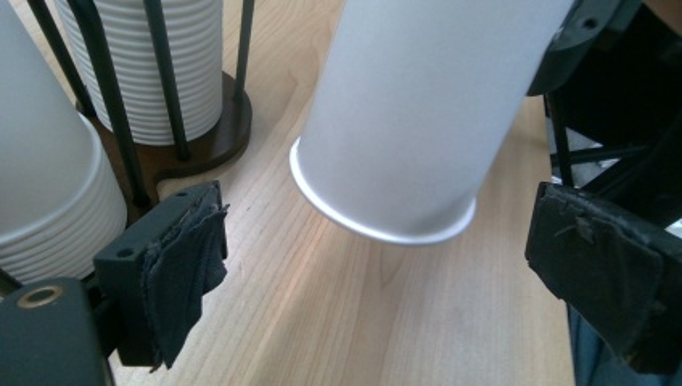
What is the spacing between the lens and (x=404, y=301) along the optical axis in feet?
0.69

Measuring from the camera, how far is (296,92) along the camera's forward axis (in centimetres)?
29.3

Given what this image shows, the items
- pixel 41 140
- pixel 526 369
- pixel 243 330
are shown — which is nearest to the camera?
pixel 41 140

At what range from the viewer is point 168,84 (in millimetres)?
166

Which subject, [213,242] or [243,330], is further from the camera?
[243,330]

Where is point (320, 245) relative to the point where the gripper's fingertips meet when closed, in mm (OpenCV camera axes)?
(-22, 25, 103)

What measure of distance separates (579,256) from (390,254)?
0.501 ft

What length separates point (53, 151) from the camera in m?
0.12

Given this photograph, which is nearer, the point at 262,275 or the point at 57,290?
the point at 57,290

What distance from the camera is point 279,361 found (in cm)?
17.3

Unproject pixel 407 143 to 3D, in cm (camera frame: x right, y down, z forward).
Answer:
(1.8, -1.3, 9.4)

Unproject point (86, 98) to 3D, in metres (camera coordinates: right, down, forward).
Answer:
(-0.151, -0.056, 0.205)

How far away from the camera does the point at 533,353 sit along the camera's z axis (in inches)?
8.33

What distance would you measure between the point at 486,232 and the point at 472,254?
0.03m

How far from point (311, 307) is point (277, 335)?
0.02 m

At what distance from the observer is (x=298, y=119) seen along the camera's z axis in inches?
10.81

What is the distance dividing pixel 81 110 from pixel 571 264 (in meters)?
0.26

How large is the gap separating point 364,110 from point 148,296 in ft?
0.22

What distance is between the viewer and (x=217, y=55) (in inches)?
7.83

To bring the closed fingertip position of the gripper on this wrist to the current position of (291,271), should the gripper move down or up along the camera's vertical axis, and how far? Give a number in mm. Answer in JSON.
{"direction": "down", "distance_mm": 37}

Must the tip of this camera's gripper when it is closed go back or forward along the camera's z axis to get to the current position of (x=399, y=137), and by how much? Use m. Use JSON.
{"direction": "back", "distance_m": 0.020}

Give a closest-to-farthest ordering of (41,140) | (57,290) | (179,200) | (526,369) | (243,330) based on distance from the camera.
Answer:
(57,290) < (179,200) < (41,140) < (243,330) < (526,369)

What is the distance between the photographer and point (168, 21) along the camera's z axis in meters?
0.15

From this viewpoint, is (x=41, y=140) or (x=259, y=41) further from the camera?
(x=259, y=41)

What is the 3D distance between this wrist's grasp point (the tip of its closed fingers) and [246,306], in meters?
0.11

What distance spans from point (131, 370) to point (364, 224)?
0.13 m

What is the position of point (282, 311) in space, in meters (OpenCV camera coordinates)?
(-0.032, 0.063, 0.187)
